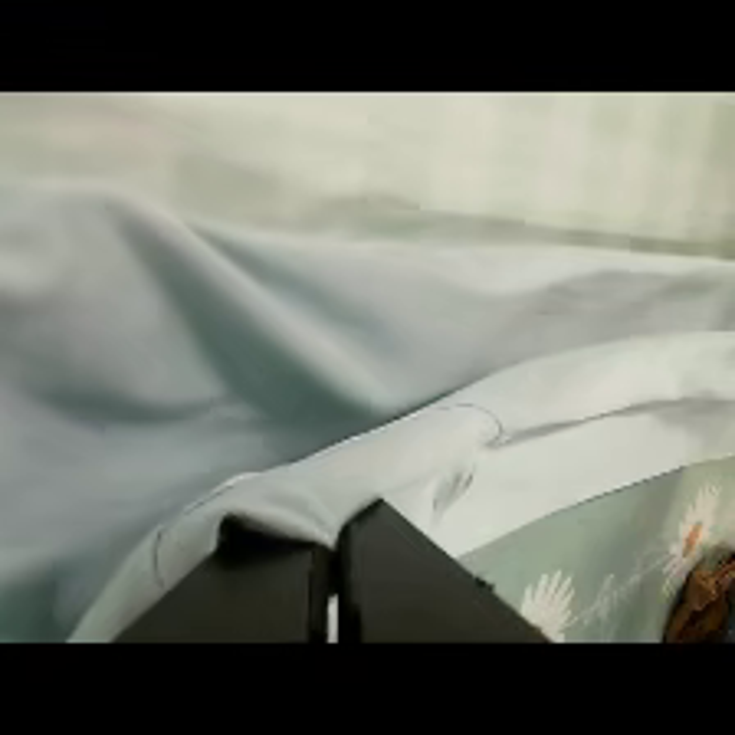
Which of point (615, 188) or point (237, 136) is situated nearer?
point (237, 136)

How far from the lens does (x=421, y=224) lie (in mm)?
320

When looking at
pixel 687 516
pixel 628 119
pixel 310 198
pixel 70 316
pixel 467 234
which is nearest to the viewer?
pixel 70 316

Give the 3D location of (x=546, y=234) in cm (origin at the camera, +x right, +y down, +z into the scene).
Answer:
(10.1, -7.2, 39.1)

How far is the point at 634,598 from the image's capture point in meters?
0.681

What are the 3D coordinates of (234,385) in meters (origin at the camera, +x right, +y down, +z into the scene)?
(-0.037, 0.002, 0.273)

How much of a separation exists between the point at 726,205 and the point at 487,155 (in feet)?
1.003

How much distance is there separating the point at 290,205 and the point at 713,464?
600 millimetres

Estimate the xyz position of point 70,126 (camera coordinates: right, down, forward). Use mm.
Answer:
(-70, -66, 204)

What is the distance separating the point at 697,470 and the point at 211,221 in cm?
58.7

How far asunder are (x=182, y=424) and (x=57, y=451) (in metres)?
0.044

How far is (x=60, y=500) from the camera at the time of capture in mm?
239

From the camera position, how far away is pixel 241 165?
24.7 cm

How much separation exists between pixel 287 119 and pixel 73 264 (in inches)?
3.37

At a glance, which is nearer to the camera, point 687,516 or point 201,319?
point 201,319

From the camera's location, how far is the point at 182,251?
0.778ft

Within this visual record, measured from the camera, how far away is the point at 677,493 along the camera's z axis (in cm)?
67.5

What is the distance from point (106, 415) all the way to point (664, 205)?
376 millimetres

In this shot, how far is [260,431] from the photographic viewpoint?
29.0cm

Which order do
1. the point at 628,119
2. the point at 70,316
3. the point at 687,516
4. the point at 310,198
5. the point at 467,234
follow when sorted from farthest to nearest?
the point at 687,516, the point at 628,119, the point at 467,234, the point at 310,198, the point at 70,316

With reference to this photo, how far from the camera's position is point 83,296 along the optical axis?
222mm

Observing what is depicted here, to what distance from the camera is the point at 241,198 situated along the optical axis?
0.251 metres

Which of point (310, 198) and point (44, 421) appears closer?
point (44, 421)
